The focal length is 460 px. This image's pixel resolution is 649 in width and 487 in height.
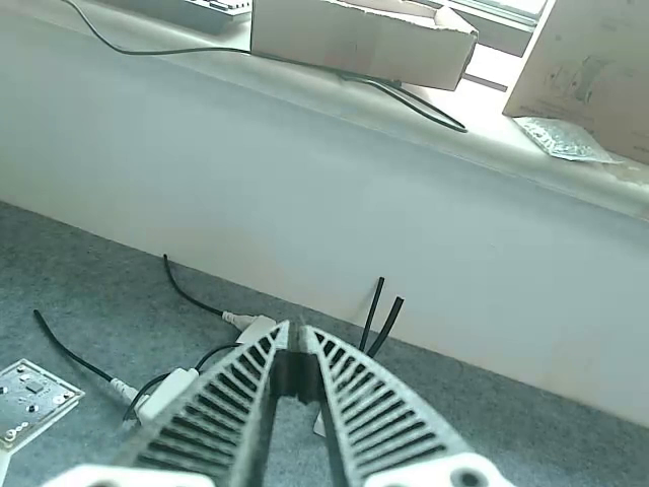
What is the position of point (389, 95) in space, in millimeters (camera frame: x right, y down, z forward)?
(44, -124, 382)

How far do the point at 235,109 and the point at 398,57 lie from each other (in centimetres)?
15.6

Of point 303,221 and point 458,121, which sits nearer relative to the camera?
point 458,121

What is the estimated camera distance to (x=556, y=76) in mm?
395

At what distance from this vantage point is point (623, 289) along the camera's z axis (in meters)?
0.439

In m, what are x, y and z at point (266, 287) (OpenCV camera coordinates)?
(-0.085, 0.051, 0.543)

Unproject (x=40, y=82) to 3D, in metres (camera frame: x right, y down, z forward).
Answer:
(-0.302, -0.164, 0.464)

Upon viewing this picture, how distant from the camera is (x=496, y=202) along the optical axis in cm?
42.0

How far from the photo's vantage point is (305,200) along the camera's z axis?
467 millimetres

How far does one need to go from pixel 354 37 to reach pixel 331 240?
20.1 cm

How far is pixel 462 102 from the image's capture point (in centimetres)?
42.3

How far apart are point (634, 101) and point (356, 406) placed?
0.413 meters

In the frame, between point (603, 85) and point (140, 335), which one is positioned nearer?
point (603, 85)

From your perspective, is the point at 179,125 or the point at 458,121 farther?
the point at 179,125

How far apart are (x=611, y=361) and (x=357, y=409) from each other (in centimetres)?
49.2

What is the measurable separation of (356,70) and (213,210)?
218 mm

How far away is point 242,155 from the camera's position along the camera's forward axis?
1.493ft

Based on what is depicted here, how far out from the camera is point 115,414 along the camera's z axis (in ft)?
1.262

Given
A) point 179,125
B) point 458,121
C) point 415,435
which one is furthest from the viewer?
point 179,125

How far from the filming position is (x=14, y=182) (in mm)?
546

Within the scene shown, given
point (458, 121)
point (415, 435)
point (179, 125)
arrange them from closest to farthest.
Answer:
point (415, 435) → point (458, 121) → point (179, 125)

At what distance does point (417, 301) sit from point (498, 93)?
9.36 inches

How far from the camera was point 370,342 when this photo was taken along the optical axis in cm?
52.4
